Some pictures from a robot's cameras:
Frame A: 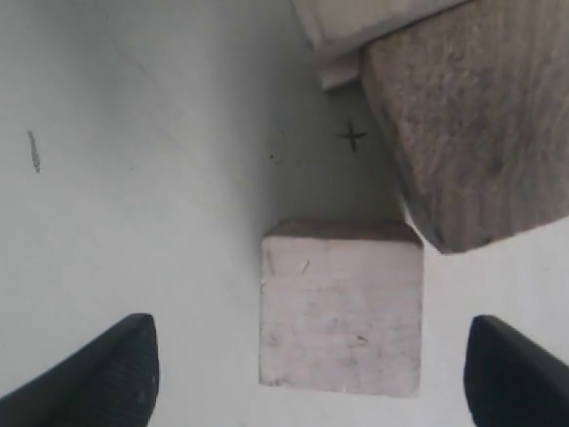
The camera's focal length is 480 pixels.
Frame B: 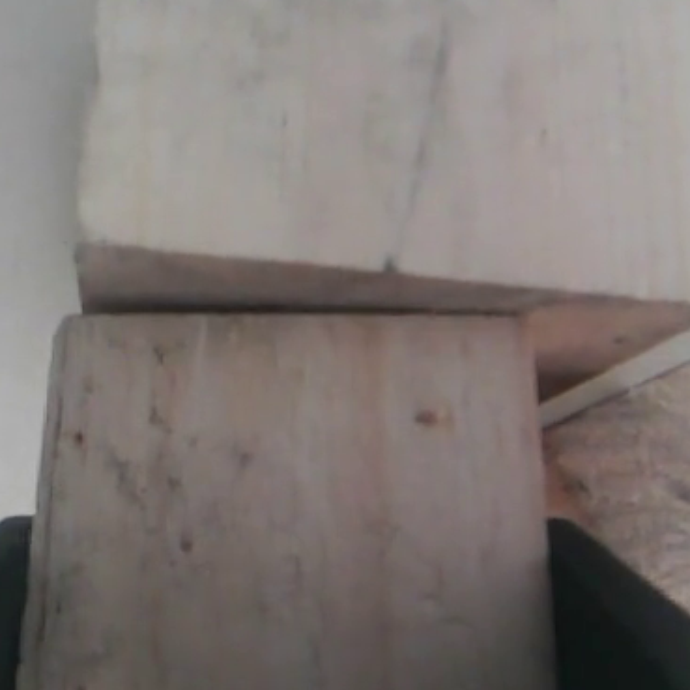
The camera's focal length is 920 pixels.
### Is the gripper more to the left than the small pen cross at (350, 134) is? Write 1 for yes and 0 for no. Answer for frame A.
1

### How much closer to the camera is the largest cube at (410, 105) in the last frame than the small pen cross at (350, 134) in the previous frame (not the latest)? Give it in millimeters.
44 millimeters

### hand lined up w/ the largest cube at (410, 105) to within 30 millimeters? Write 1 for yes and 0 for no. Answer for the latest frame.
0

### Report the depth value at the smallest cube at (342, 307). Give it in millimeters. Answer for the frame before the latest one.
119 millimeters

